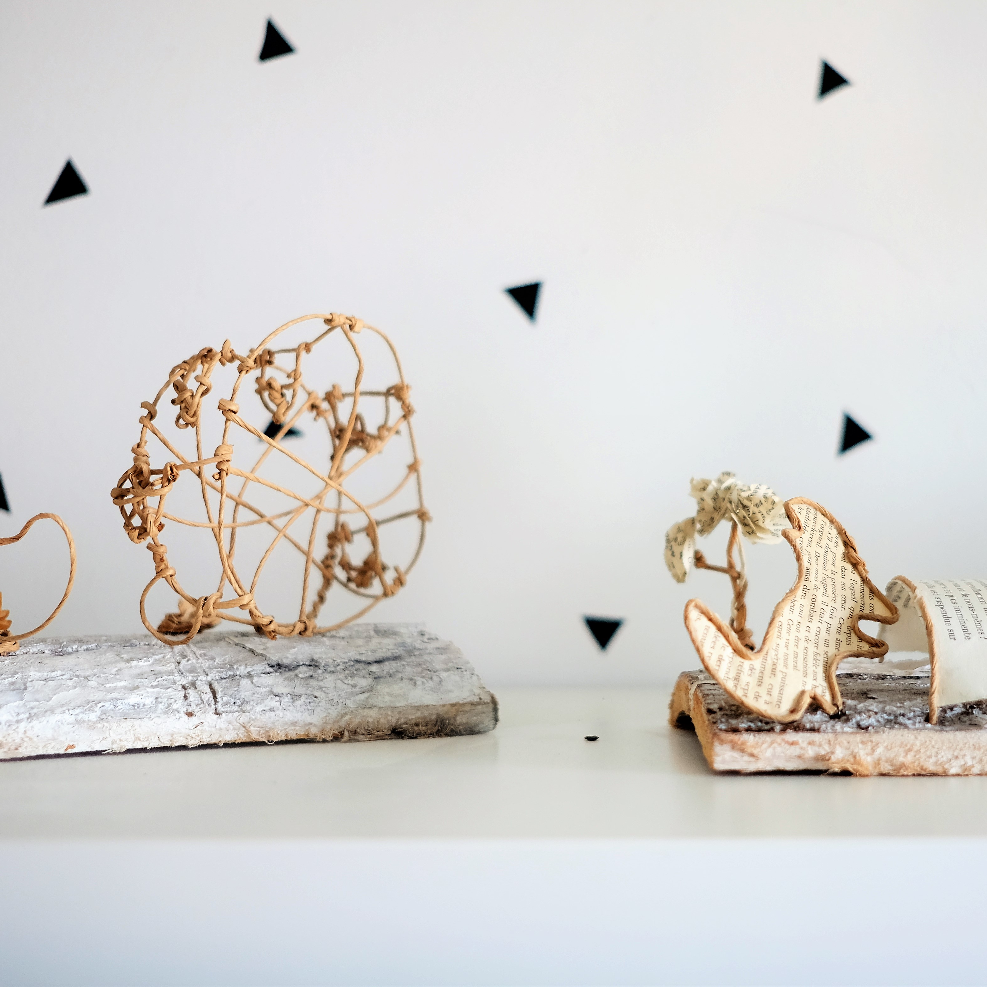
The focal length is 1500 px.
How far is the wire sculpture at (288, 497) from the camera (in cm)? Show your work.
Edge pixels: (298, 317), (296, 635)
Actual size: about 14.2 cm
Size in the image = sqrt((298 - 296)^2 + (635 - 317)^2) = 318 px
Depth = focal length * actual size / size in the image = 1500 * 14.2 / 318 = 67.0 cm
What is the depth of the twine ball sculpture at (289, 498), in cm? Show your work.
Edge pixels: (303, 315), (303, 634)
Actual size: about 14.2 cm
Size in the image = 634 - 315 = 319 px
Depth = focal length * actual size / size in the image = 1500 * 14.2 / 319 = 66.8 cm
